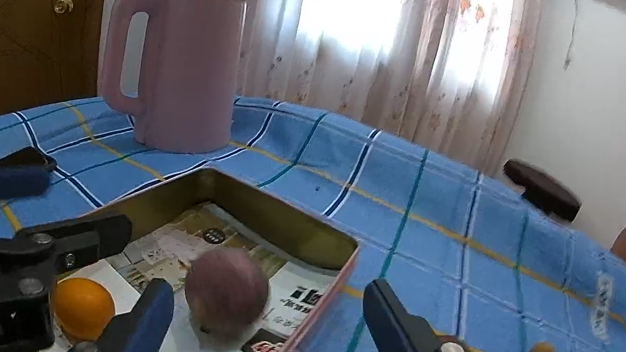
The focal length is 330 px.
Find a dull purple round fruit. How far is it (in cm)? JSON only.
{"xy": [226, 288], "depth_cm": 16.4}
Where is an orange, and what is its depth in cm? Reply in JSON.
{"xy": [82, 305], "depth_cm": 14.2}
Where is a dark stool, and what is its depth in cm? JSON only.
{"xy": [543, 190], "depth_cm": 137.5}
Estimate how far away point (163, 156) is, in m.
0.38
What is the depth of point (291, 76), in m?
1.10
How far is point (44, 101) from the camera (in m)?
0.84
